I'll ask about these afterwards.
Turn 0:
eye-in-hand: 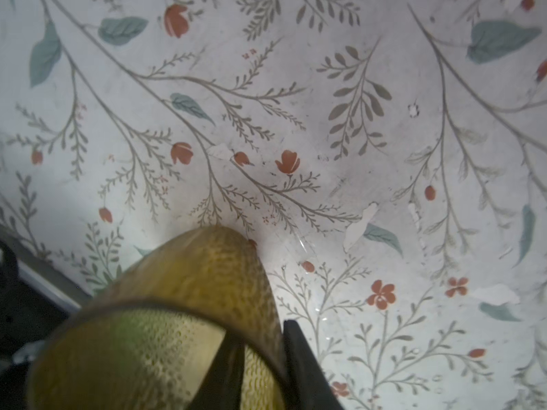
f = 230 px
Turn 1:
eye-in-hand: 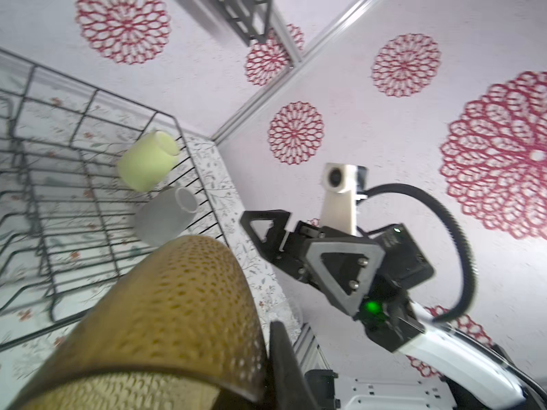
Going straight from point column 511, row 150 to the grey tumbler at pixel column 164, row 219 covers 80.7 centimeters.
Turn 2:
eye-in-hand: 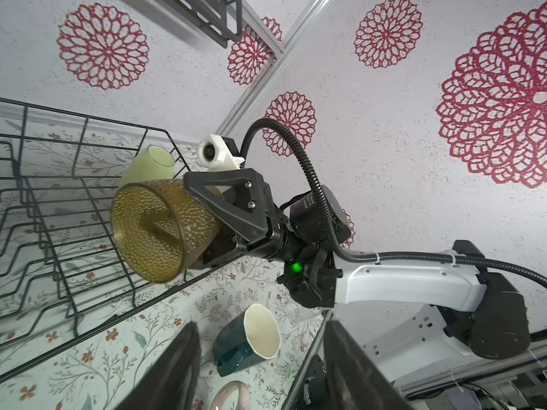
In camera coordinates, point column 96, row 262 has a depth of 37.3 centimeters.
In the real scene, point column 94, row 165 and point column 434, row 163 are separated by 83.3 centimeters, point to point.
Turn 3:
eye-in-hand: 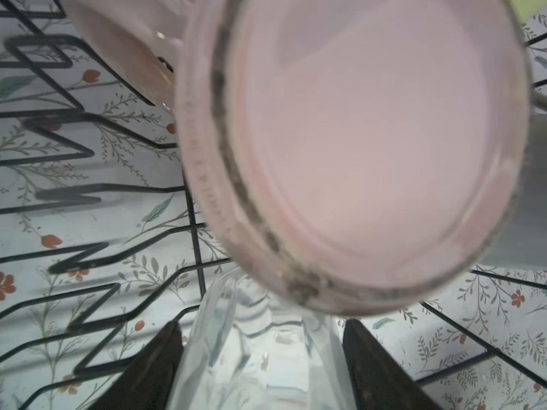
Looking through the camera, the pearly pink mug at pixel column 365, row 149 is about 4.6 centimeters away.
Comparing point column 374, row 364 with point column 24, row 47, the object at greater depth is point column 24, row 47.
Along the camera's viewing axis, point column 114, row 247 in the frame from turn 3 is 16.3 centimeters out.
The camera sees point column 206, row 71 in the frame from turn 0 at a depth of 11.1 centimeters.
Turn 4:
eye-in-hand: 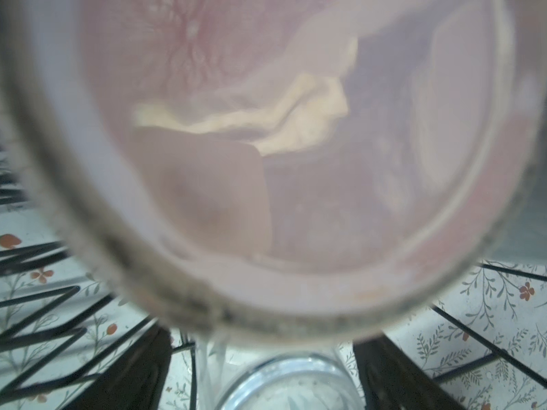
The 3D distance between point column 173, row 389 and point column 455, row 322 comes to 25.2 centimeters.
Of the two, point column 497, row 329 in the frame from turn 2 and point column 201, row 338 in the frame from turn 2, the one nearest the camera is point column 497, row 329 in the frame from turn 2.
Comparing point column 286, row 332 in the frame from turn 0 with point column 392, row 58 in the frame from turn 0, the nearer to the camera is point column 286, row 332 in the frame from turn 0.
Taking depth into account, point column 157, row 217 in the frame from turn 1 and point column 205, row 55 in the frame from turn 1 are 44.9 centimeters apart.
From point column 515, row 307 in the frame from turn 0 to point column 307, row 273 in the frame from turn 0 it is 13.5 centimeters.
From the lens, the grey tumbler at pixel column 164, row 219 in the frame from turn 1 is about 39.4 centimeters away.
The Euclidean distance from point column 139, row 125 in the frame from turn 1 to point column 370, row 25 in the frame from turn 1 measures 72.2 centimeters.
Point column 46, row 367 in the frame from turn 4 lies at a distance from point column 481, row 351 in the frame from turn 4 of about 36.6 centimeters.
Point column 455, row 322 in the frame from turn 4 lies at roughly 22.3 centimeters from the camera.
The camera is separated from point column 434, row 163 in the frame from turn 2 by 63.3 centimeters.
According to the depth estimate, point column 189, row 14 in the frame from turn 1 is 49.9 centimeters from the camera.
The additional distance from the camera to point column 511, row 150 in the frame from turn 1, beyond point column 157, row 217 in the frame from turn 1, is 18.6 centimeters.
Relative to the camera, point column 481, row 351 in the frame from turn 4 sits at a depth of 23.2 centimeters.
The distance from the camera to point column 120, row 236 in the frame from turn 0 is 13.2 centimeters.
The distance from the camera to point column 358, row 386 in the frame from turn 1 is 44.1 centimeters.
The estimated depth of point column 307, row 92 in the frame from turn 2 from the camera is 76.8 centimeters.
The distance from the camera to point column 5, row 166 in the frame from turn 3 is 14.5 centimeters.
